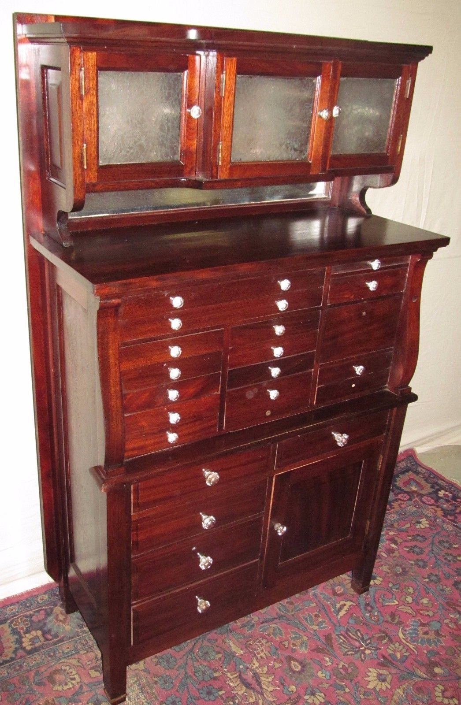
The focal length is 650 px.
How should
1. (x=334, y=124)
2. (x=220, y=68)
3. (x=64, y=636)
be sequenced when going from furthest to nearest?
(x=64, y=636), (x=334, y=124), (x=220, y=68)

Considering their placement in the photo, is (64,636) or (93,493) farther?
(64,636)

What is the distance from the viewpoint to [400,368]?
215cm

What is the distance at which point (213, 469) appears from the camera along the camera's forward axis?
1.85m

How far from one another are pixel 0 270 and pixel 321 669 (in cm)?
166

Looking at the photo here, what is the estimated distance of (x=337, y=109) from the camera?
6.04 ft

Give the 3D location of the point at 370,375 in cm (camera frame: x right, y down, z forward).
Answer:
(46, 8, 214)

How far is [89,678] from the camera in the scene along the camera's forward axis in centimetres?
208

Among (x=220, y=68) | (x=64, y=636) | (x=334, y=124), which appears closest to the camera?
(x=220, y=68)

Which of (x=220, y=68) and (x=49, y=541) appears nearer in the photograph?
(x=220, y=68)

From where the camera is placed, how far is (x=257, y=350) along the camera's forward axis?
1808 mm

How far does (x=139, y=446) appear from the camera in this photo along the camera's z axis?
1.70 m

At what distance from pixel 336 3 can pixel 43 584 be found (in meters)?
2.34

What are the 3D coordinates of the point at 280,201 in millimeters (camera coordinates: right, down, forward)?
(165, -504, 2154)

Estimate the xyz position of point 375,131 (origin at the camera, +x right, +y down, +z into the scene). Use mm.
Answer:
(450, -686, 2002)

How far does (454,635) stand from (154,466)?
1.39 m

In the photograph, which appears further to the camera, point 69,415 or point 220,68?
point 69,415

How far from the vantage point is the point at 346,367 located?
2055 mm

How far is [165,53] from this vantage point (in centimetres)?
154

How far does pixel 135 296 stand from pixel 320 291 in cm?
59

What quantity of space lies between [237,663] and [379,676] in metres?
0.48

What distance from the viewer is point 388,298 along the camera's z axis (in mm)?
2053

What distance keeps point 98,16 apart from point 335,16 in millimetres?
912
